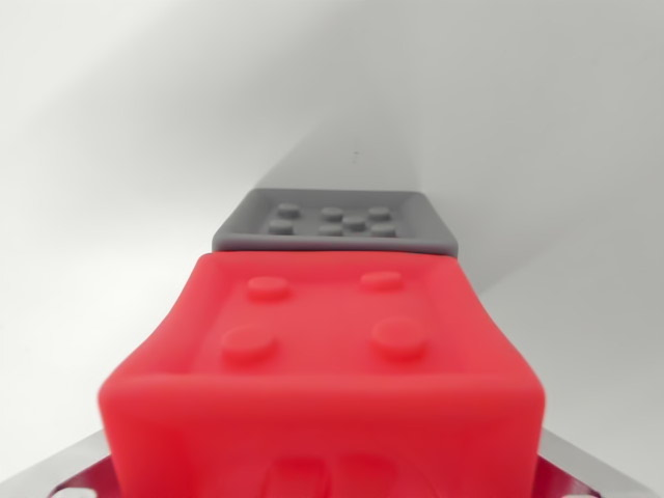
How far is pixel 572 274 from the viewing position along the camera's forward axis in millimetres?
170

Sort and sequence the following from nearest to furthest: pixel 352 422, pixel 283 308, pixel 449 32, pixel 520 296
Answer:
pixel 352 422 → pixel 283 308 → pixel 449 32 → pixel 520 296

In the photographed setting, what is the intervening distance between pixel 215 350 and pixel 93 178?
0.361 ft

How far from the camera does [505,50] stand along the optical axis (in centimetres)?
15.0

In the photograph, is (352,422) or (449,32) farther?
(449,32)

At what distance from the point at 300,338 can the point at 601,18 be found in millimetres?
131

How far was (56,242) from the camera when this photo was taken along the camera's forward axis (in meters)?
0.168

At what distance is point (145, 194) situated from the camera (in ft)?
0.536

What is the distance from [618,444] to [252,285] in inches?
6.46

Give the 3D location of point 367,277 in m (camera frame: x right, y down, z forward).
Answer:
(0.005, 0.005, 0.097)

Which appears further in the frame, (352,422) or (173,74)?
(173,74)

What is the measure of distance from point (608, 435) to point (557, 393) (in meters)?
0.026

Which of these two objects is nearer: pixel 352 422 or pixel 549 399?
pixel 352 422

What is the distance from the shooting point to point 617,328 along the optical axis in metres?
0.176

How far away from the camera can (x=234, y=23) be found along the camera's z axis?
0.488 feet

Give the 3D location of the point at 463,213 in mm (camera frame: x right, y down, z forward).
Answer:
(39, -12, 164)

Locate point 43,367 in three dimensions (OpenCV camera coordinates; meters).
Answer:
(-0.102, 0.040, 0.182)

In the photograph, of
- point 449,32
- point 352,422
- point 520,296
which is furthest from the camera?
point 520,296

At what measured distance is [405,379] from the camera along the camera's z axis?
6.8 cm

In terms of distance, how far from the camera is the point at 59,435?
190mm

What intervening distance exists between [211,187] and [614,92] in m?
0.123

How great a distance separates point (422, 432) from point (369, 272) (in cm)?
3.8

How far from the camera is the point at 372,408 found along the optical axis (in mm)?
66
